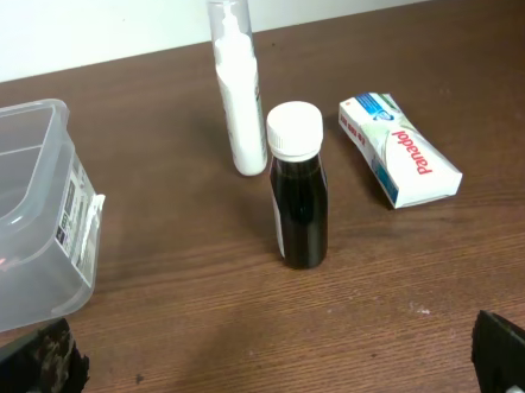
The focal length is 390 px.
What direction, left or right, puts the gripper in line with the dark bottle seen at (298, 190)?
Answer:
The answer is right.
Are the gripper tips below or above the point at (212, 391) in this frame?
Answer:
The gripper tips appear above the point at (212, 391) in the frame.
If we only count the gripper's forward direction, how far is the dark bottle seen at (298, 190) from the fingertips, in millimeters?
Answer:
Close to 131 mm.
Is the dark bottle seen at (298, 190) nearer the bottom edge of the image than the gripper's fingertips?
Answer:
No.
